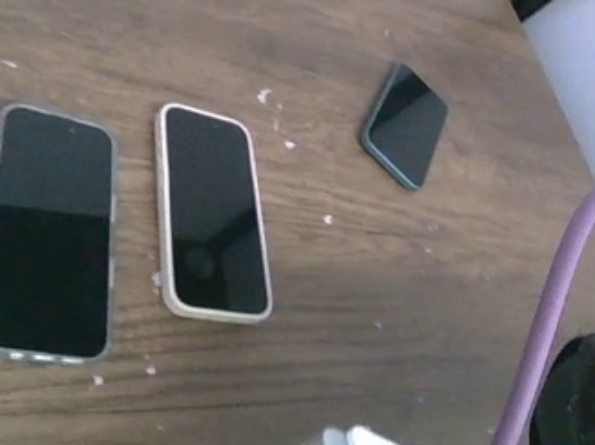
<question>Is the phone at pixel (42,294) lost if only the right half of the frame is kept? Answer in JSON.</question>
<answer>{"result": "yes"}</answer>
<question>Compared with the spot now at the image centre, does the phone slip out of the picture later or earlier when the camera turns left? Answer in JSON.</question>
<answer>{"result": "later"}</answer>
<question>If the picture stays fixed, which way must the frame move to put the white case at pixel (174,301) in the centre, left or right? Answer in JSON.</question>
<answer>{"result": "left"}</answer>
